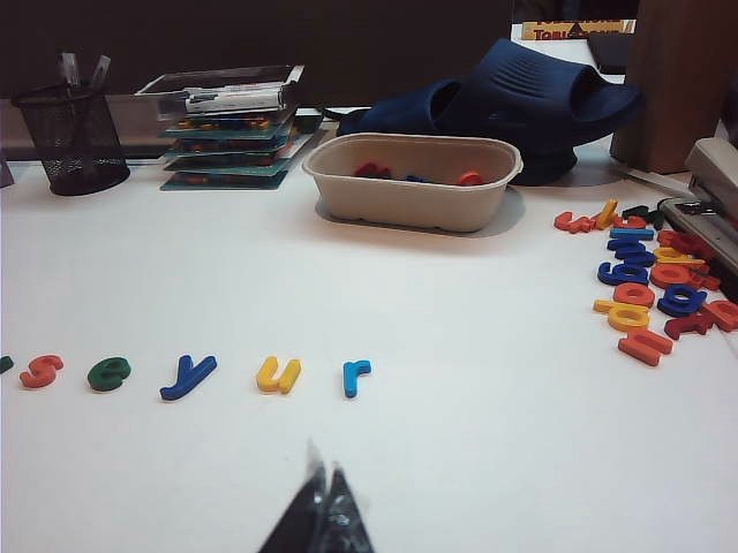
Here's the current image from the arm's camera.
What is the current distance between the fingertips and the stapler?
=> About 43.0 centimetres
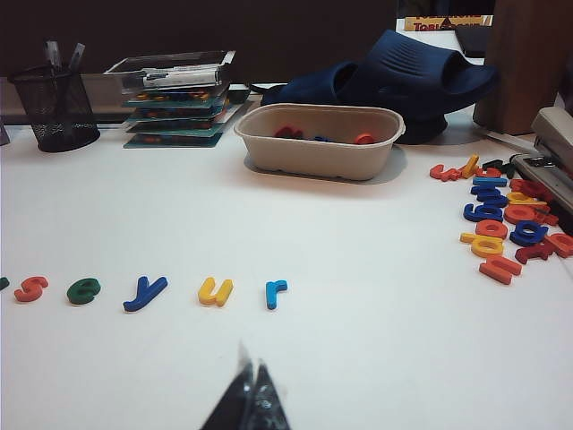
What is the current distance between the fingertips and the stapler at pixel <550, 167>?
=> About 42.8 centimetres
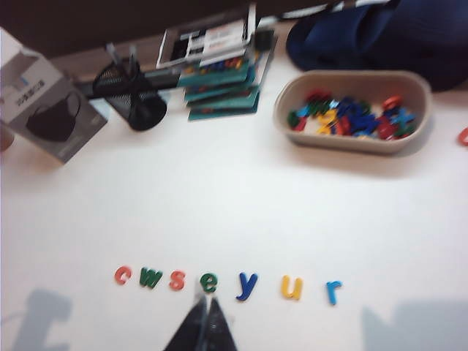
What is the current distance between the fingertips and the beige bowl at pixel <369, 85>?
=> About 43.3 centimetres
